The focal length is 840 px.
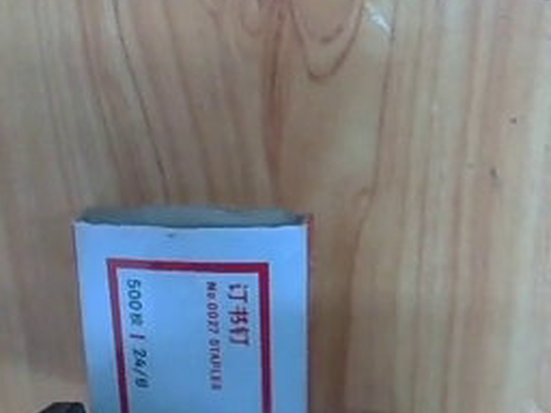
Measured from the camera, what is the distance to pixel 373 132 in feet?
0.46

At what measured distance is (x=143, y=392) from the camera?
13.8cm

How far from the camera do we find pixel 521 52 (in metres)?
0.13

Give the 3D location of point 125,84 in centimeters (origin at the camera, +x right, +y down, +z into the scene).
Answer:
(-2.5, -2.0, 14.3)

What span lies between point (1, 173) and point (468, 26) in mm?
82

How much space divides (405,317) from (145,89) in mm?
58

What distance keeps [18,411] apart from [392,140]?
8.8 cm

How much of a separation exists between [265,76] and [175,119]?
17 mm

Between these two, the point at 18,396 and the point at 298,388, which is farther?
the point at 18,396

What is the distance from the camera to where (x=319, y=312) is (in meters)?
0.15

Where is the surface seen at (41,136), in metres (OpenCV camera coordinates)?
(-0.041, -0.012, 0.147)

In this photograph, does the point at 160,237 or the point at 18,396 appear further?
the point at 18,396

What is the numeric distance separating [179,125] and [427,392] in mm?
63

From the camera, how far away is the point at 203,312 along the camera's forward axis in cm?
13.3

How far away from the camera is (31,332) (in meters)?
0.15

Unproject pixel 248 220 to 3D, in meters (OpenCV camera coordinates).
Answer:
(-0.004, 0.002, 0.137)

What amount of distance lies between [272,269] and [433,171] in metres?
0.03

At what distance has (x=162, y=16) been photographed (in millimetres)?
140

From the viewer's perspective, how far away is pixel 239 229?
0.13 m

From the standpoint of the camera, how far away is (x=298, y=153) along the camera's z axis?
142 millimetres
